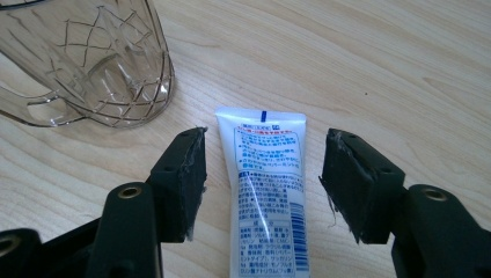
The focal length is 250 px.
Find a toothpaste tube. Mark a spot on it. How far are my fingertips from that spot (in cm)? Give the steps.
Where the fingertips would meet: at (265, 153), depth ≈ 11.2 cm
Toothpaste tube: at (261, 134), depth ≈ 15.7 cm
Forward = object depth − fingertip depth = 15.7 − 11.2 = 4.5 cm
Right of the fingertips ≈ 0.1 cm
Down from the fingertips ≈ -0.9 cm
Straight-line distance = √(forward² + right² + down²) = √(4.5² + 0.1² + (-0.9)²) = 4.6 cm
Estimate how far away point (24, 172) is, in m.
0.160
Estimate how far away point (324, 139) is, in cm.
17.5
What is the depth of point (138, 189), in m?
0.069
